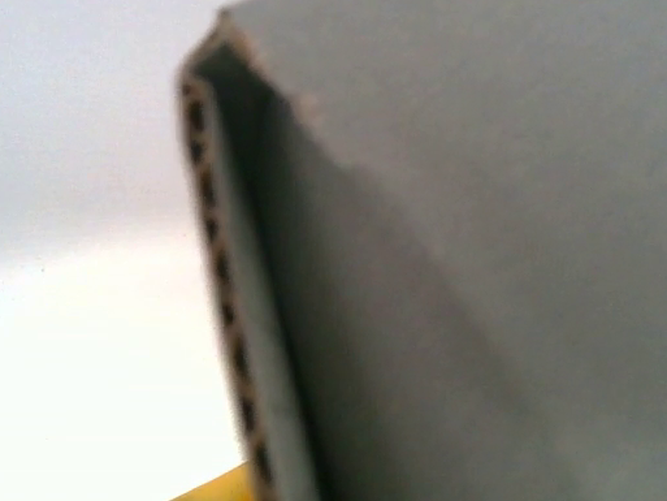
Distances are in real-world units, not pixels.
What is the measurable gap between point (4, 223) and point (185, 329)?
0.258 feet

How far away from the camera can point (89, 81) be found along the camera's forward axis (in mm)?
219

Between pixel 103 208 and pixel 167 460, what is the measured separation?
0.341 ft

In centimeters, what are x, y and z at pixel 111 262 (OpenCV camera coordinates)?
(-9.0, 0.5, 20.8)

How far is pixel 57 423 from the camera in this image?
19.0 centimetres

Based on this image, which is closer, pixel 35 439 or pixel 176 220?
pixel 35 439

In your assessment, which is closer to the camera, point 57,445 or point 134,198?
point 57,445

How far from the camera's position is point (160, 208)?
21.9 centimetres

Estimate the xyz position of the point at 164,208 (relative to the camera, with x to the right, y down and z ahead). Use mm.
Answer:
(-72, -18, 220)

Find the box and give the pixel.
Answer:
[527,279]

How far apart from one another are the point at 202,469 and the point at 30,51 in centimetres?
18.3

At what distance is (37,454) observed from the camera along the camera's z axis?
0.186 meters

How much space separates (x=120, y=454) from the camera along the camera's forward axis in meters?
0.195

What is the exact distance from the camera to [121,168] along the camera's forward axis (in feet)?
0.712

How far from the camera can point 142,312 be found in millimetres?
209

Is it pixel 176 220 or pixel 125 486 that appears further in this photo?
pixel 176 220

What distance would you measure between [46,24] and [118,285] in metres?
0.114

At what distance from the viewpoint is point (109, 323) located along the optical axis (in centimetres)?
20.3
